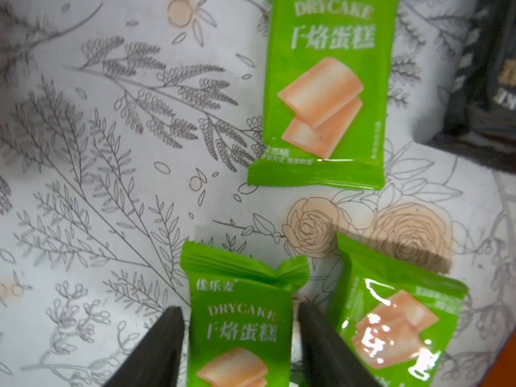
lateral gap to the green cookie packet @ x=235, y=335: left 0.1 cm
depth reading for the green cookie packet @ x=235, y=335: 8.5 cm
